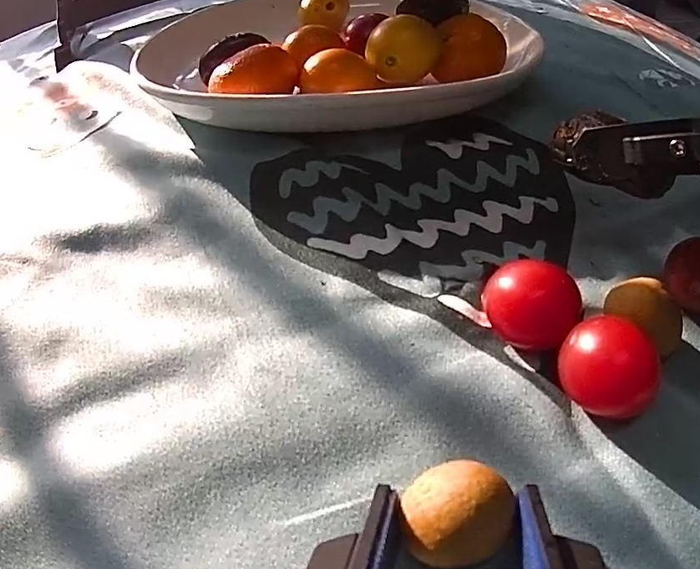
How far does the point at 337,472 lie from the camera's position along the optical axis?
0.13 meters

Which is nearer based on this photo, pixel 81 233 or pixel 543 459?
pixel 543 459

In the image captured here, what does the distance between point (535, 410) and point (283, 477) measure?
2.96 inches

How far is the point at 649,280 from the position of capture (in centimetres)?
14.9

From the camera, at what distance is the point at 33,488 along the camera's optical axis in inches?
5.04

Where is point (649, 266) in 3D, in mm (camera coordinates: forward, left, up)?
(187, -121, 11)

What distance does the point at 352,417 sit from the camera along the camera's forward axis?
0.14 m

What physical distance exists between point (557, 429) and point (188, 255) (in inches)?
5.85

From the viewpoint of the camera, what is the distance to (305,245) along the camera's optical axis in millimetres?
200

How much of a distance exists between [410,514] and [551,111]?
257mm

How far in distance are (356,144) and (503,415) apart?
5.92 inches

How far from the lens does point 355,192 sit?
0.711 feet

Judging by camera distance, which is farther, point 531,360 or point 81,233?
point 81,233

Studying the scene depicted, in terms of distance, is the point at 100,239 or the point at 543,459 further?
the point at 100,239

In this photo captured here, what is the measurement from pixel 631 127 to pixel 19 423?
22.4 centimetres

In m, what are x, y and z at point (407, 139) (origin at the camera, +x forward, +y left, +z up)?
(0.244, -0.026, 0.071)

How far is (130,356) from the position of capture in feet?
0.53

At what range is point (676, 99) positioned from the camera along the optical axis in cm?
29.6

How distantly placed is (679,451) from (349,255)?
134 mm

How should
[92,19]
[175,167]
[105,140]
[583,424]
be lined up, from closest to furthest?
[583,424] < [175,167] < [105,140] < [92,19]

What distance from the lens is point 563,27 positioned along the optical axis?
395 mm

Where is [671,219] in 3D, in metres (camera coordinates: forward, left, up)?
(0.210, -0.150, 0.036)

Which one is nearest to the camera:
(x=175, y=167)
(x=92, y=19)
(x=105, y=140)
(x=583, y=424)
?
(x=583, y=424)
